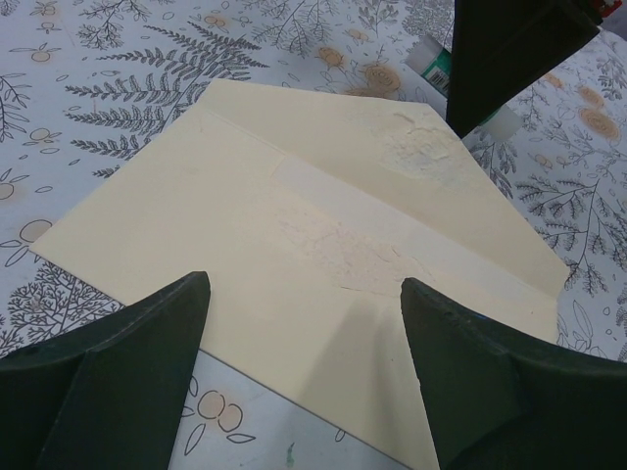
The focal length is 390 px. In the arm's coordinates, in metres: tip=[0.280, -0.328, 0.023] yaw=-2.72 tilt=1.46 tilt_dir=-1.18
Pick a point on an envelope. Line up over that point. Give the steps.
Envelope: pixel (310, 200)
Going straight down, the gripper lands at: (292, 300)
Gap right in the image ≈ 0.007 m
Gap up in the image ≈ 0.053 m
Image right, in the arm's axes = (cos(yaw), sin(yaw)) = (cos(-2.72), sin(-2.72)) = (-0.912, -0.409)
Image up, in the arm's axes = (-sin(yaw), cos(yaw)) = (0.409, -0.912)
Move = gap right × image right + gap up × image up = 0.007 × (-0.912, -0.409) + 0.053 × (0.409, -0.912) = (0.015, -0.051) m
Goal = tip + move = (0.280, -0.328) + (0.015, -0.051) = (0.295, -0.379) m
Length of the move = √(0.015² + (-0.051)²) = 0.053 m
Already lined up (within 0.02 m)? 0.053 ≥ 0.02, so no
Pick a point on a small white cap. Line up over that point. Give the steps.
Small white cap: pixel (504, 124)
Going straight down, the gripper lands at: (292, 300)
Gap right in the image ≈ 0.117 m
Gap up in the image ≈ 0.112 m
Image right, in the arm's axes = (cos(yaw), sin(yaw)) = (cos(-2.72), sin(-2.72)) = (-0.912, -0.409)
Image up, in the arm's axes = (-sin(yaw), cos(yaw)) = (0.409, -0.912)
Move = gap right × image right + gap up × image up = 0.117 × (-0.912, -0.409) + 0.112 × (0.409, -0.912) = (-0.061, -0.150) m
Goal = tip + move = (0.280, -0.328) + (-0.061, -0.150) = (0.219, -0.478) m
Length of the move = √((-0.061)² + (-0.150)²) = 0.162 m
Already lined up (within 0.02 m)? 0.162 ≥ 0.02, so no
